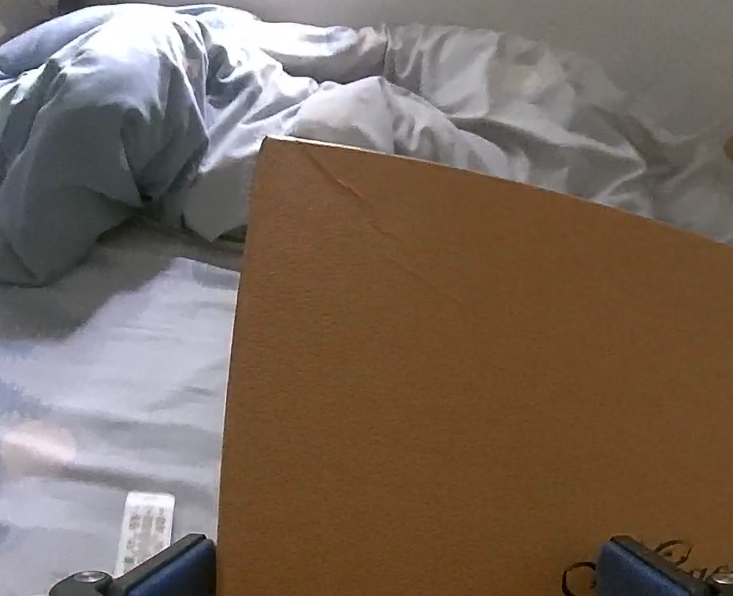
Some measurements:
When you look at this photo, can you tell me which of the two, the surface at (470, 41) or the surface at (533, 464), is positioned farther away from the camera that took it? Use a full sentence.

Of the surface at (470, 41) and the surface at (533, 464), the more distant from the viewpoint is the surface at (470, 41).

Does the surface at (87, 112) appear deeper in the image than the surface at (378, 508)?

Yes

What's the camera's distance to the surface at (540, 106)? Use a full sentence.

The surface at (540, 106) has a depth from the camera of 96.7 centimetres.

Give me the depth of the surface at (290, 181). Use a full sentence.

Along the camera's viewing axis, the surface at (290, 181) is 16.2 centimetres out.

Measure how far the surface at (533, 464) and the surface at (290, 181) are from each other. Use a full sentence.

The distance from the surface at (533, 464) to the surface at (290, 181) is 9.9 centimetres.

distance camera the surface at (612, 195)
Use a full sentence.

The surface at (612, 195) lies at roughly 88.5 centimetres from the camera.

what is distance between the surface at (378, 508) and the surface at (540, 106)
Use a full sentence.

Taking depth into account, the surface at (378, 508) and the surface at (540, 106) are 97.5 centimetres apart.

